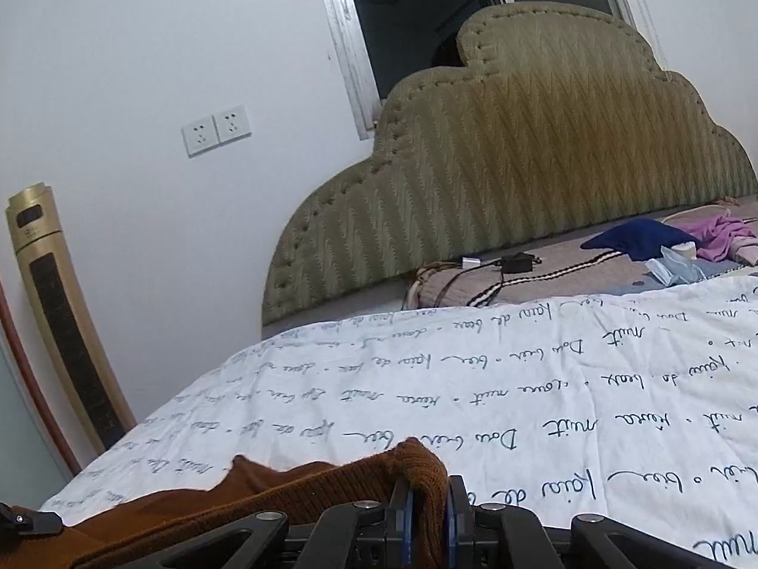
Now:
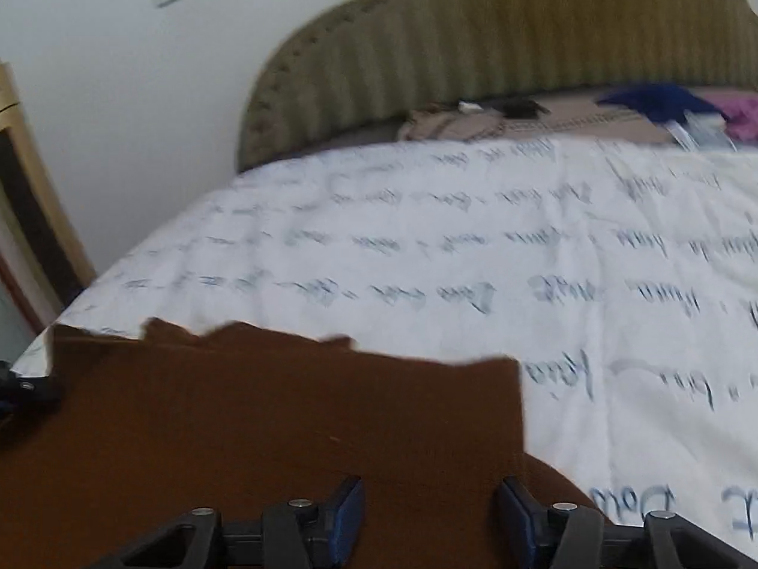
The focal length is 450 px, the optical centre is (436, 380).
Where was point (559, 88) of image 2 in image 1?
[547, 235]
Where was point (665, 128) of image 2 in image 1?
[643, 263]
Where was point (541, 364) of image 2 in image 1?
[558, 481]
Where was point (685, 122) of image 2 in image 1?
[661, 256]
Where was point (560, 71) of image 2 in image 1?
[548, 218]
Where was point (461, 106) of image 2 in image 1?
[463, 262]
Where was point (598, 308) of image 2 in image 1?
[594, 435]
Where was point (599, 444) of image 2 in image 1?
hidden
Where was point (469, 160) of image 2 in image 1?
[483, 324]
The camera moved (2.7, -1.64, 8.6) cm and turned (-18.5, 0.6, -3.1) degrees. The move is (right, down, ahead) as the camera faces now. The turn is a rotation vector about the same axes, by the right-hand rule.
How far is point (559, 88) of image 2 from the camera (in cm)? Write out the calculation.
Match in image 1: (547, 235)
Lens distortion: too large to triangulate
Estimated depth ≈ 98.4 cm
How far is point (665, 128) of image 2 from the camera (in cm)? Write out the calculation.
Match in image 1: (643, 263)
Lens distortion: too large to triangulate
Estimated depth ≈ 65.2 cm
